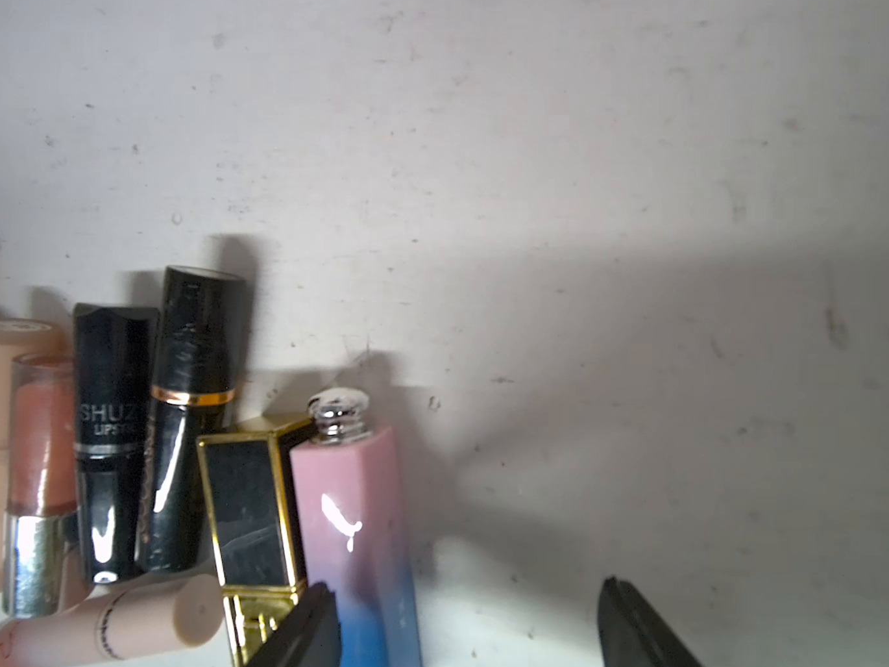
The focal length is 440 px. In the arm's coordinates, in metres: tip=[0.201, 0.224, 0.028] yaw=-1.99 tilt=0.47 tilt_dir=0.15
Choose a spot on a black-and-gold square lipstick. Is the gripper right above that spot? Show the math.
Black-and-gold square lipstick: pixel (250, 508)
Going straight down, the gripper lands at: (491, 555)
Error right in the image ~ -0.057 m
Error up in the image ~ 0.014 m
Image right, in the arm's axes = (cos(yaw), sin(yaw)) = (cos(-1.99), sin(-1.99)) = (-0.407, -0.913)
Image up, in the arm's axes = (-sin(yaw), cos(yaw)) = (0.913, -0.407)
Move = error right * image right + error up * image up = -0.057 * (-0.407, -0.913) + 0.014 * (0.913, -0.407) = (0.036, 0.046) m
Target = tip + move = (0.201, 0.224) + (0.036, 0.046) = (0.237, 0.270) m
Length of the move = sqrt(0.036**2 + 0.046**2) = 0.058 m
Lined up (within 0.02 m)? 0.058 >= 0.02, so no
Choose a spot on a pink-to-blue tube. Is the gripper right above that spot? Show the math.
Pink-to-blue tube: pixel (355, 543)
Going straight down, the gripper lands at: (491, 555)
Error right in the image ~ -0.030 m
Error up in the image ~ 0.008 m
Image right, in the arm's axes = (cos(yaw), sin(yaw)) = (cos(-1.99), sin(-1.99)) = (-0.407, -0.913)
Image up, in the arm's axes = (-sin(yaw), cos(yaw)) = (0.913, -0.407)
Move = error right * image right + error up * image up = -0.030 * (-0.407, -0.913) + 0.008 * (0.913, -0.407) = (0.020, 0.024) m
Target = tip + move = (0.201, 0.224) + (0.020, 0.024) = (0.221, 0.248) m
Length of the move = sqrt(0.020**2 + 0.024**2) = 0.031 m
Lined up (within 0.02 m)? 0.031 >= 0.02, so no
